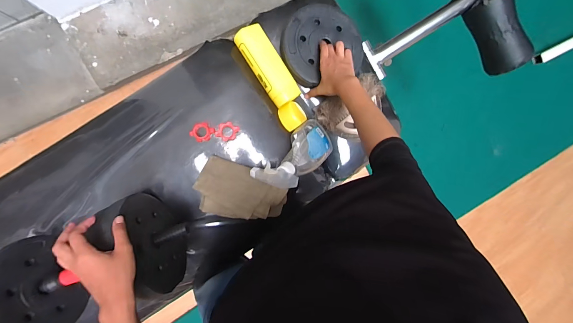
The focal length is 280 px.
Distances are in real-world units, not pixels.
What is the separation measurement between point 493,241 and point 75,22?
7.090 feet

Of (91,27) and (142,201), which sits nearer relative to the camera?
(142,201)

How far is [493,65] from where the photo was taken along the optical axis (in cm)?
83.2

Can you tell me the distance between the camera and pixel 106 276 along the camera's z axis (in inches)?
15.16

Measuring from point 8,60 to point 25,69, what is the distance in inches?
2.19

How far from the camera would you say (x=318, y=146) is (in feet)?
2.060

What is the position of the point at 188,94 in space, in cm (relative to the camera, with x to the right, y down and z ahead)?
(-23.2, -15.9, 66.4)

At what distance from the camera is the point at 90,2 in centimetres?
106.2

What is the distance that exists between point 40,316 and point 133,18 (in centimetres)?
105.9

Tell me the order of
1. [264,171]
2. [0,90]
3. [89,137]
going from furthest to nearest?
[0,90], [89,137], [264,171]

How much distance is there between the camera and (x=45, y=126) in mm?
1146

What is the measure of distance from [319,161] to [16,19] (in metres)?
1.329

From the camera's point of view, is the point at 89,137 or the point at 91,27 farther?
the point at 91,27

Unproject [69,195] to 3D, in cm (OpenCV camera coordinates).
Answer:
(-46.5, 7.2, 60.9)

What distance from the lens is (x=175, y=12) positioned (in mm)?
1143

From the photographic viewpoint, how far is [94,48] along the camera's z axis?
43.26 inches

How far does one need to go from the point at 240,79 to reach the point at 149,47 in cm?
71.7

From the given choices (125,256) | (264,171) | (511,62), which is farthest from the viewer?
(511,62)

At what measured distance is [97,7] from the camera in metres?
1.094

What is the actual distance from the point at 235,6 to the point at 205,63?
69.5 cm

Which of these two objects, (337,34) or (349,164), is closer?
(337,34)

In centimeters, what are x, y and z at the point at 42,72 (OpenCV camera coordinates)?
(-96.8, -35.3, 112.4)

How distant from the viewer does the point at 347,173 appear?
724 mm
